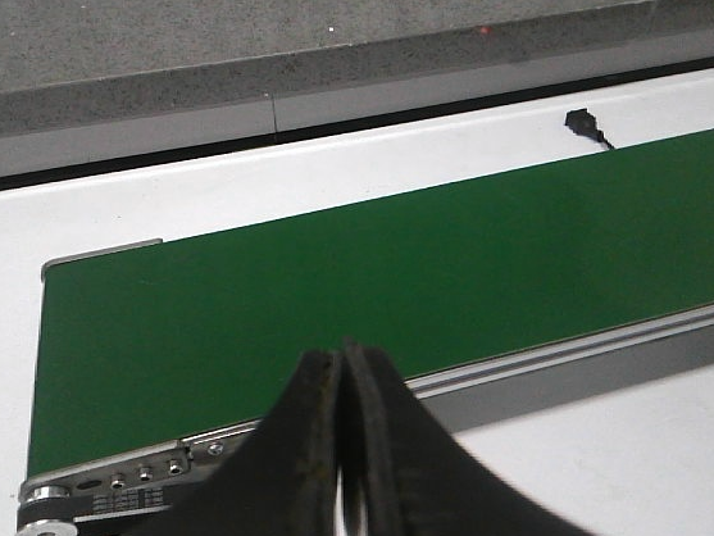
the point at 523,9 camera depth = 23.0 in
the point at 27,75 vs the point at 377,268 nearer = the point at 377,268
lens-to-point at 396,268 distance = 15.9 in
